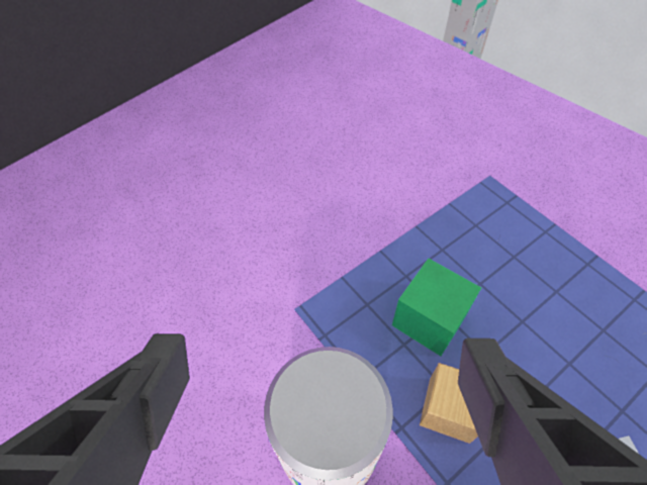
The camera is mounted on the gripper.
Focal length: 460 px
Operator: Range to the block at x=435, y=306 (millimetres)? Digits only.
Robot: 360
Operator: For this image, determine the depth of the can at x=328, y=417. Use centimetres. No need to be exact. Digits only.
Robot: 26
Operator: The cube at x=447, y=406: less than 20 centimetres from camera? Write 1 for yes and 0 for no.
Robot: 0
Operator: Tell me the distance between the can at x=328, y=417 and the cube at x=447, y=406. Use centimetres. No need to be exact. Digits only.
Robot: 11
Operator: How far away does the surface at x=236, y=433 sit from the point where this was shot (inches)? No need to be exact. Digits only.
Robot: 14
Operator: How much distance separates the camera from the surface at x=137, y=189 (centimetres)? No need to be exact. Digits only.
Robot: 50
